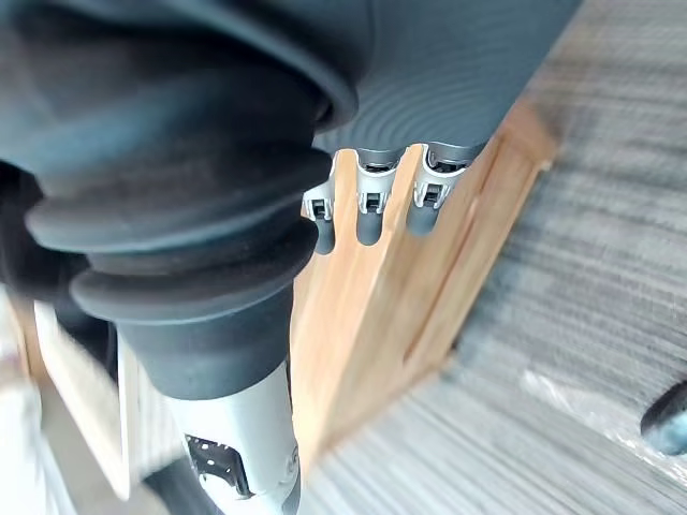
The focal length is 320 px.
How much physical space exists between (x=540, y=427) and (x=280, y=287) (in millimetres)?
650

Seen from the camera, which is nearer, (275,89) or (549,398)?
(275,89)

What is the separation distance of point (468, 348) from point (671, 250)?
31.5 cm

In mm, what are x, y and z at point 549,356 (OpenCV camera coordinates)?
(343, 139, 521)

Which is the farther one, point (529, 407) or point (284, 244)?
point (529, 407)

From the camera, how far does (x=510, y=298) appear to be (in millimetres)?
547

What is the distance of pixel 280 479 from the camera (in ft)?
0.263

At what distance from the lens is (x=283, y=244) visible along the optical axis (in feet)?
0.207

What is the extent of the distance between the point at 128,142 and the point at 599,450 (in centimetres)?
68.8

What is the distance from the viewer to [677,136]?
40.6 cm

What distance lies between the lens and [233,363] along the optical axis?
0.215ft

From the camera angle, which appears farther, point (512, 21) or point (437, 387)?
point (437, 387)

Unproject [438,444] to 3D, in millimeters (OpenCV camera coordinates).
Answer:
(213, 358, 667)

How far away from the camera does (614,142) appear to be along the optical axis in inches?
17.55

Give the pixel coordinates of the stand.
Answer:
(440, 259)

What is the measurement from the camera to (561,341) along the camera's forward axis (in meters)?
0.508

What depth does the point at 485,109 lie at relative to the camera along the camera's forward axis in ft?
0.278

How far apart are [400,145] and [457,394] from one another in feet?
2.077
